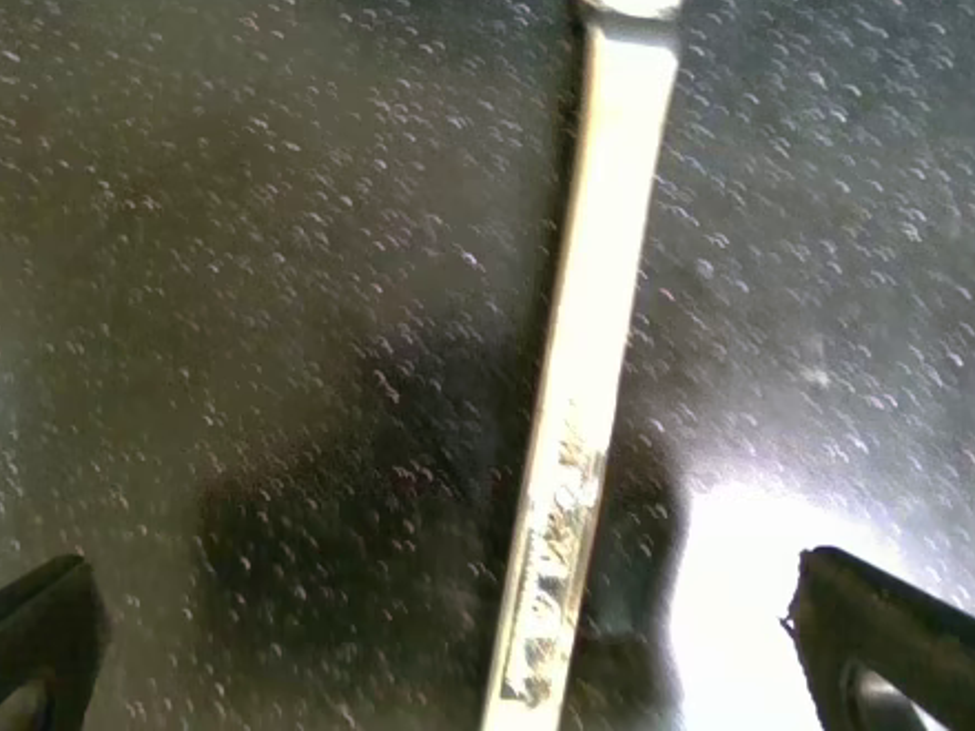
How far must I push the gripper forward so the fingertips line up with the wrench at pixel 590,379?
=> 3.4 cm
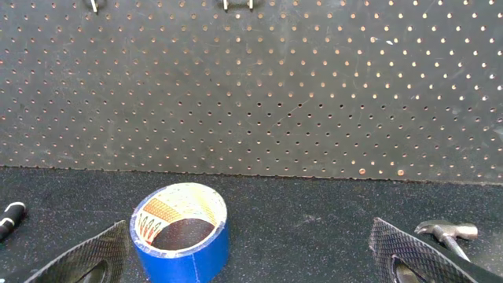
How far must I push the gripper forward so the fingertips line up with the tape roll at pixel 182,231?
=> 13.0 cm
